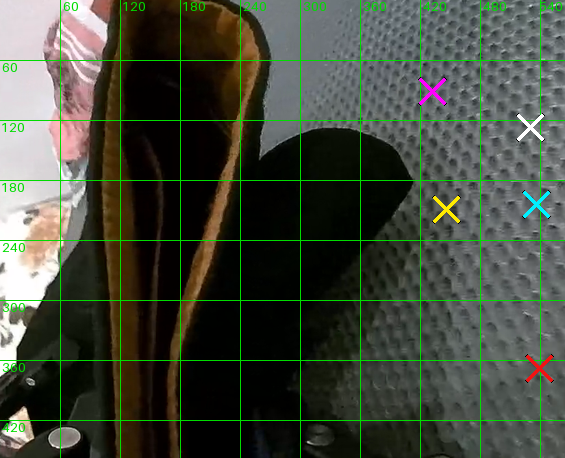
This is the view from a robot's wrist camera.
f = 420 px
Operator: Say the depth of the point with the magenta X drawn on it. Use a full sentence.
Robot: Along the camera's viewing axis, the point with the magenta X drawn on it is 5.6in out.
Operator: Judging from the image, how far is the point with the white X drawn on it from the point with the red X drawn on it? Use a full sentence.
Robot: Going straight from the point with the white X drawn on it to the point with the red X drawn on it covers 2.6in.
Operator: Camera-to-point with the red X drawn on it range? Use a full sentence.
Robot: The point with the red X drawn on it appears at a camera distance of 3.5in.
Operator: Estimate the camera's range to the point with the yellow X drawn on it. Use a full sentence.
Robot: Along the camera's viewing axis, the point with the yellow X drawn on it is 5.0in out.
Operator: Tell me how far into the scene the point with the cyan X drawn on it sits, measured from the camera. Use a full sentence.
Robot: The point with the cyan X drawn on it is at a depth of 4.0in.
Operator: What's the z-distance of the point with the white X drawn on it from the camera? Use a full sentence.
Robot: From the viewpoint of this photo, the point with the white X drawn on it is 4.2in away.
